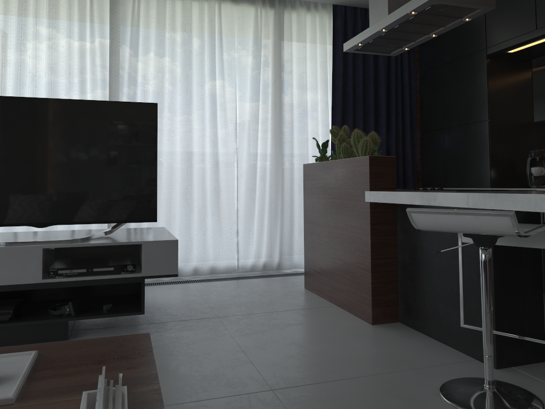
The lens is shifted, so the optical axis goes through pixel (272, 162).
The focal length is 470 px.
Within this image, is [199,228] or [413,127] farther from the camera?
[413,127]

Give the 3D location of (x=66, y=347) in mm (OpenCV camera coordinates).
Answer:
(-585, 525, 1336)

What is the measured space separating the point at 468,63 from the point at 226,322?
3007 mm

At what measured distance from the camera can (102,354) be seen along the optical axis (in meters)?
1.28

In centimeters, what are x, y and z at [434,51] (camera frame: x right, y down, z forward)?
(157, -107, 456)

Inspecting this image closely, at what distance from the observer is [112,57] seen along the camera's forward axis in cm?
399

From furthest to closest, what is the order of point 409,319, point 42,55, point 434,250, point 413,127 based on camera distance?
point 413,127 > point 42,55 > point 409,319 > point 434,250

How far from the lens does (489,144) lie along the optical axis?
388 cm

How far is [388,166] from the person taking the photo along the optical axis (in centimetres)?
275

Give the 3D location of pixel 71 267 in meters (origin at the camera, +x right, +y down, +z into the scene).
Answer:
(-1.03, 0.54, 2.41)

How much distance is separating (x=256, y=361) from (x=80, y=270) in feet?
3.36

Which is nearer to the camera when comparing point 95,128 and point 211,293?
point 95,128

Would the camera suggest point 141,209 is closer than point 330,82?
Yes

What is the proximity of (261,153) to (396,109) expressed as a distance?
4.89ft

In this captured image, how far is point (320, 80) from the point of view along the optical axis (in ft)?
15.1

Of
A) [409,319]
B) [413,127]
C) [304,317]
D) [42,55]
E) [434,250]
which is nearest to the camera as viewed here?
[434,250]

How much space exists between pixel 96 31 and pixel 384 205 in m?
2.85

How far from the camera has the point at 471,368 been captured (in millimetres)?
2028

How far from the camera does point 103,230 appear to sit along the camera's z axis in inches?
125

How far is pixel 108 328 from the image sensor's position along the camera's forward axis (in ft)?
8.67

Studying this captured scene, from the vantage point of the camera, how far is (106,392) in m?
0.94

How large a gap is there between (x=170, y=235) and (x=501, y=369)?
1847 millimetres

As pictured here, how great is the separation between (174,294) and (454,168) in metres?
2.67
